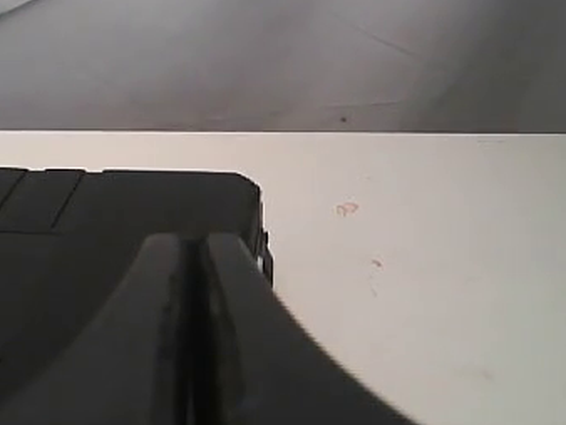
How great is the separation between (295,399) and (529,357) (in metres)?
0.421

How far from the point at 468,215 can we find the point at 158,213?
234 mm

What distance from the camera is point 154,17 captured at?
94.5cm

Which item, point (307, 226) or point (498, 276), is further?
point (307, 226)

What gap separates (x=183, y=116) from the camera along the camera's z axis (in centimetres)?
101.4

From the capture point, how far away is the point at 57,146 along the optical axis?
692 mm

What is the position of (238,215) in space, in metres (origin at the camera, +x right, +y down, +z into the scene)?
(-0.026, 0.002, 0.483)

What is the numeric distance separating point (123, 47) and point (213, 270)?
0.902 m

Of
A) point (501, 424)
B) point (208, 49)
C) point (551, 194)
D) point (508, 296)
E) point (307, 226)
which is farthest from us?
point (208, 49)

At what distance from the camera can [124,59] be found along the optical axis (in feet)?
3.191

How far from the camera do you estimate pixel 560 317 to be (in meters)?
0.505

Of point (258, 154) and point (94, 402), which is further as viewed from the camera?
point (258, 154)

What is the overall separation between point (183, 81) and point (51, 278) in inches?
23.84

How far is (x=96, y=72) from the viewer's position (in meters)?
0.982

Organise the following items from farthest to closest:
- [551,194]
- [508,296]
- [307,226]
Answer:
[551,194], [307,226], [508,296]

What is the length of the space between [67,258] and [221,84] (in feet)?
1.931

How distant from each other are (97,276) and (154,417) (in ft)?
1.170

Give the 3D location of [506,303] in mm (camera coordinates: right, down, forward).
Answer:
(128, 51, 514)

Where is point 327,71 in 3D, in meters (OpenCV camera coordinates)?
(0.054, -0.168, 0.984)

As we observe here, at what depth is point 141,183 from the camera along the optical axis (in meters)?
0.512

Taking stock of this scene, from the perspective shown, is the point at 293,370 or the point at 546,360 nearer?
the point at 293,370

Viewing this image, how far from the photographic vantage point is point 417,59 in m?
0.978

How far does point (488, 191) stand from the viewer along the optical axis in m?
0.630
